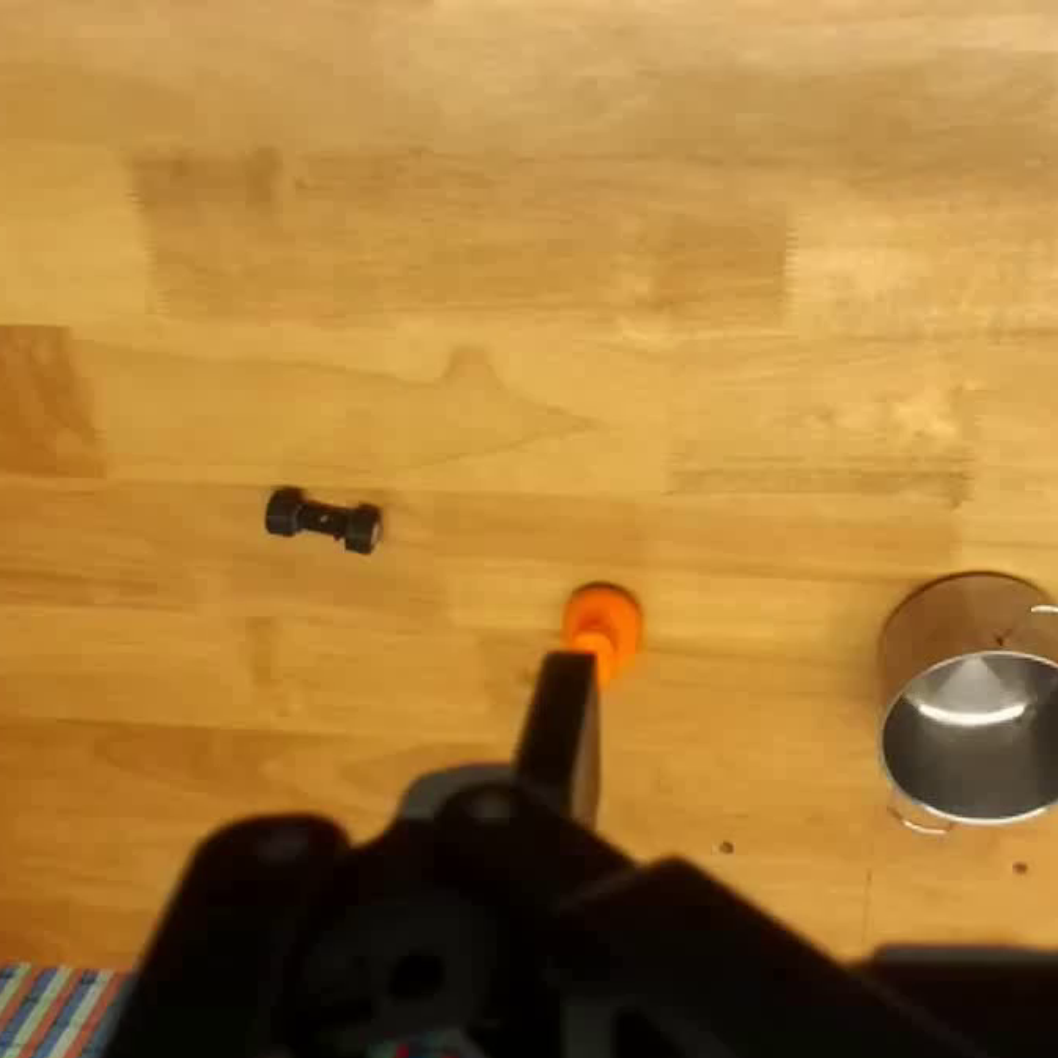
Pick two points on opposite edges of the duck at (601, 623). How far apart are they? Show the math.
Real size ≈ 4.5 cm
Edges: (571, 593), (636, 659)
Size in pixels = √((636 - 571)² + (659 - 593)²) = 93 px
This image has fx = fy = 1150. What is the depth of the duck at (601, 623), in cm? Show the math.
Distance = focal length × real size / size in pixels = 1150 × 4.5 / 93 = 55.6 cm
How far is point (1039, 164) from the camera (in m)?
0.43
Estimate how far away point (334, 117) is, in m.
0.45
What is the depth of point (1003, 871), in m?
0.64
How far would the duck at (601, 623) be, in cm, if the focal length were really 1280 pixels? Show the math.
Distance = focal length × real size / size in pixels = 1280 × 4.5 / 93 = 61.9 cm
